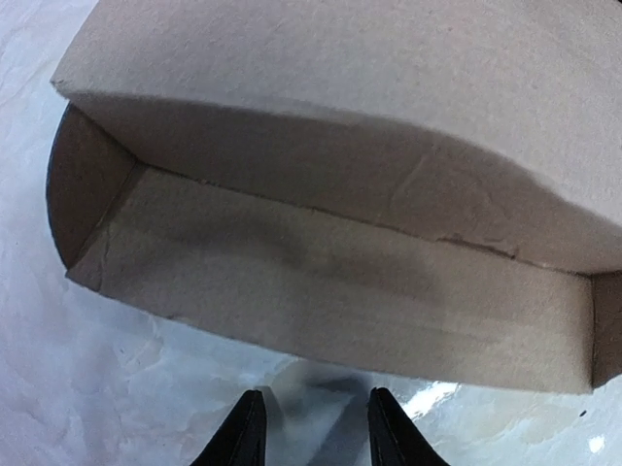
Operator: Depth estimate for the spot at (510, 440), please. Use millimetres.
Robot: 95 millimetres.
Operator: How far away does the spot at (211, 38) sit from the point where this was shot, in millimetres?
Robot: The camera is 59 millimetres from the spot at (211, 38).
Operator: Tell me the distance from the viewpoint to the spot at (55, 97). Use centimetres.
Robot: 11.4 centimetres from the camera.
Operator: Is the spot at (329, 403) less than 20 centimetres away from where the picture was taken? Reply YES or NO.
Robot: YES
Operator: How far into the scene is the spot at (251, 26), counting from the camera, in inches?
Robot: Approximately 2.3 inches.
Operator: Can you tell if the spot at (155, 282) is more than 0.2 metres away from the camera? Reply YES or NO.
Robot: NO
